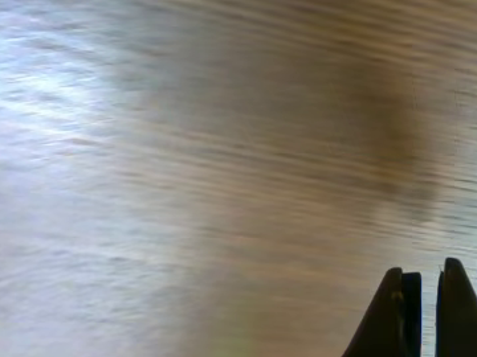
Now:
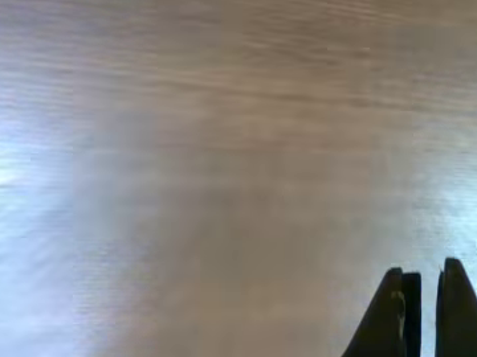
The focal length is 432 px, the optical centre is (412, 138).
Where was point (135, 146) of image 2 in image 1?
[275, 237]
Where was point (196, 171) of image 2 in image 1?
[345, 268]
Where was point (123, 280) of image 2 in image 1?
[234, 353]
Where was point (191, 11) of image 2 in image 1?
[393, 89]
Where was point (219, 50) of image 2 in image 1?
[418, 143]
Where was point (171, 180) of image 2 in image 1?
[311, 274]
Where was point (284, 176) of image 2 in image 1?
hidden
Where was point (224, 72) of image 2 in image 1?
[417, 169]
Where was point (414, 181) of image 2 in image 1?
out of view
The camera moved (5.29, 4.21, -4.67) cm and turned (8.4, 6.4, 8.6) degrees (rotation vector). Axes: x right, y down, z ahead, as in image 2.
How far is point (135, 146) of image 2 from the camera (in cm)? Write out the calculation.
Match in image 1: (275, 237)
Lens distortion: small
Corrected for the turn = (275, 237) rotated by (-8.4, -6.4, -8.6) degrees = (234, 338)
Parallax in y = 338 - 146 = 192 px
Pixels from centre = 338 - 138 = 200 px
Depth = (focal length × move down - pixels from centre × move ahead) / parallax = (432 × 4.21 - 200 × (-4.67)) / 192 = (1818.72 - (-934)) / 192 = 2752.72 / 192 = 14.3 cm
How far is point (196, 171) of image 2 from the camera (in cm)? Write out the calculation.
Match in image 1: (345, 268)
Lens distortion: small
Corrected for the turn = (345, 268) rotated by (-8.4, -6.4, -8.6) degrees = (316, 358)
Parallax in y = 358 - 171 = 187 px
Pixels from centre = 358 - 138 = 220 px
Depth = (focal length × move down - pixels from centre × move ahead) / parallax = (432 × 4.21 - 220 × (-4.67)) / 187 = (1818.72 - (-1027.4)) / 187 = 2846.12 / 187 = 15.2 cm
